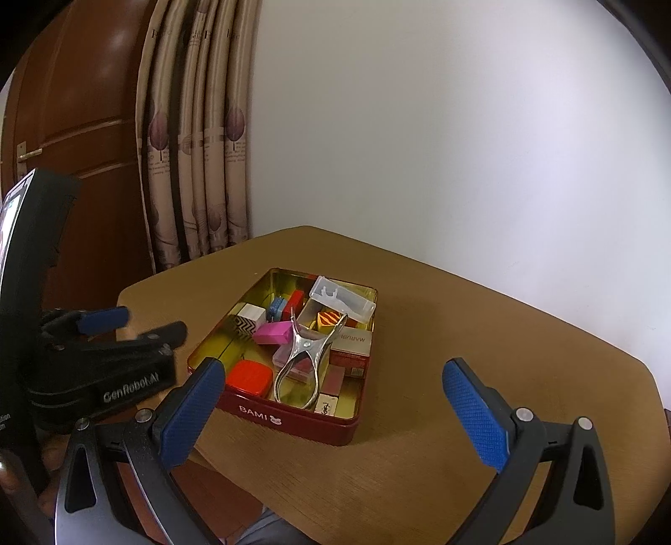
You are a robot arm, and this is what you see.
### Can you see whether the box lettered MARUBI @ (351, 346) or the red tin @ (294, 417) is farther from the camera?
the box lettered MARUBI

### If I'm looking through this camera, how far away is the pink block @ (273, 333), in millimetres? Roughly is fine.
294 mm

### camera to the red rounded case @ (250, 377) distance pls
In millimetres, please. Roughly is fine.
248 mm

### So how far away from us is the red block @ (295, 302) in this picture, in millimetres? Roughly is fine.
356 mm

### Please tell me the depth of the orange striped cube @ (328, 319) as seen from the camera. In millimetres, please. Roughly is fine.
336 mm

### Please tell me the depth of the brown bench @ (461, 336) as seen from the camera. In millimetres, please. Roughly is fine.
387 mm

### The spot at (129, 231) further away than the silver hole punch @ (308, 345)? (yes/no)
yes

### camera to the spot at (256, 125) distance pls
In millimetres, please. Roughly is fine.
785 mm

